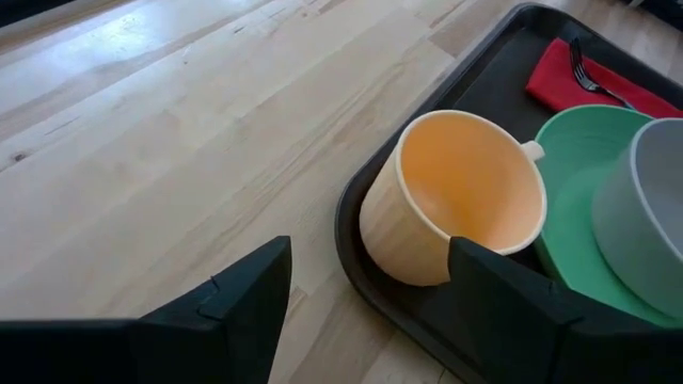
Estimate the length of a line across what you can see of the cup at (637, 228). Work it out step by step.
Real span ≈ 12.1 cm
Edge pixels: (637, 132), (637, 294)
Apparent span = 294 - 132 = 162 px
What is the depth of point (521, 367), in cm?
7.2
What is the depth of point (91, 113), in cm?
24.9
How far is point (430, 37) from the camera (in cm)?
38.0
